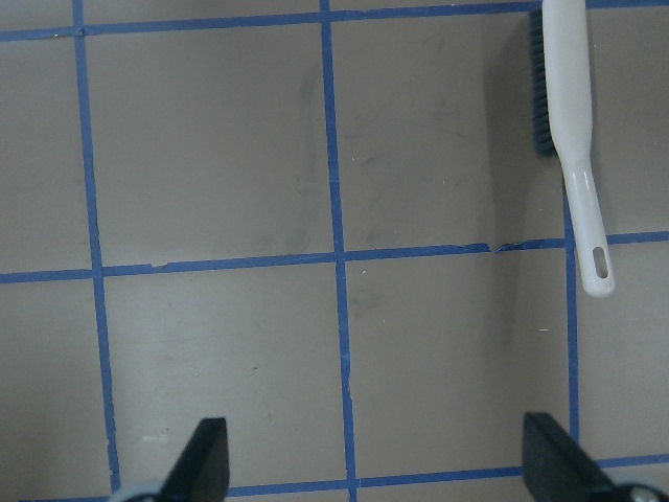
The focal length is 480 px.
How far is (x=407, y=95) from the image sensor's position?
0.486m

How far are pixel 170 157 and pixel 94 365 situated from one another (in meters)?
0.227

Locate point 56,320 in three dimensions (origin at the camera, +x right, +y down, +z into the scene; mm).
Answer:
(-289, 74, 490)

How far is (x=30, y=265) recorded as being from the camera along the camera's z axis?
486mm

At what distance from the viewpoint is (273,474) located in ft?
1.660

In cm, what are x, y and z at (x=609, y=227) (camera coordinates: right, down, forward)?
(27.9, -2.1, 50.0)

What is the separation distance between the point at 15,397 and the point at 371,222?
0.409m

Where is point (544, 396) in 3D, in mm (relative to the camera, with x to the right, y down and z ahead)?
(214, 157, 508)

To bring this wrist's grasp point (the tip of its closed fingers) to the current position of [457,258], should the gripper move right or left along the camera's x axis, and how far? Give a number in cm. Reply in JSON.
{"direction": "right", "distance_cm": 10.9}

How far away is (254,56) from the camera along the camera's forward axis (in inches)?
18.89

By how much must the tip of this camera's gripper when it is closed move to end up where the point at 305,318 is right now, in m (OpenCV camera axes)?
(-0.047, 0.013, 0.338)

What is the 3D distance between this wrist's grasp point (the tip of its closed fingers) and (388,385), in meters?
0.356

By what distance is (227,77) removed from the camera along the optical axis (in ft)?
1.576

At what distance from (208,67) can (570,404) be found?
509 mm

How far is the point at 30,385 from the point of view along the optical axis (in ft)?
1.621

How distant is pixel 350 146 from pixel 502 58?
0.177m

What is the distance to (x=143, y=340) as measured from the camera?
494 mm

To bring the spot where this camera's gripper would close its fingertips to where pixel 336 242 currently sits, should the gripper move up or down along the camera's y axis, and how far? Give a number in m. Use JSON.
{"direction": "up", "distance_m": 0.066}

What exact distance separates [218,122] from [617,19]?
416mm

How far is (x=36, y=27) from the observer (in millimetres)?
471

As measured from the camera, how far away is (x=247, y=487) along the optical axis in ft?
1.660

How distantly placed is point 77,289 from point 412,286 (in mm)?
340
